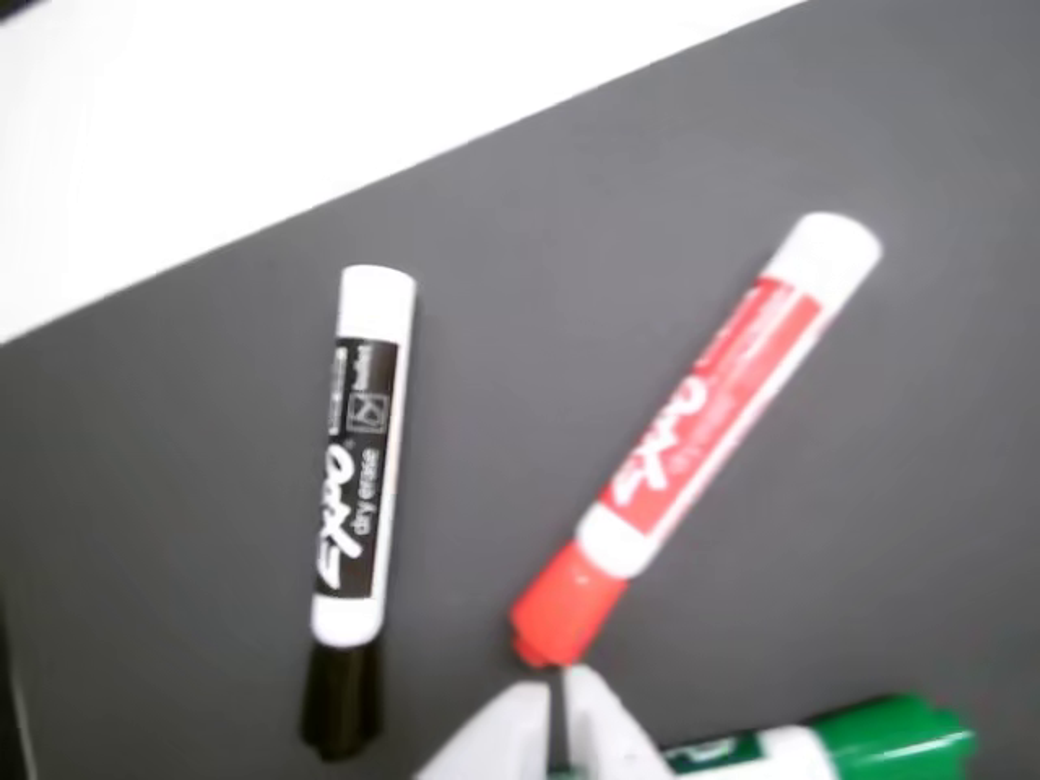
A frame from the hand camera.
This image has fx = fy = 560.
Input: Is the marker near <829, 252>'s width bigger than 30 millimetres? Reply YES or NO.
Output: NO.
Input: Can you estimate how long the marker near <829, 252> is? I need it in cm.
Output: Roughly 11.8 centimetres.
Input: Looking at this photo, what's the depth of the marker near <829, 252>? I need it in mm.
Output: Roughly 118 millimetres.
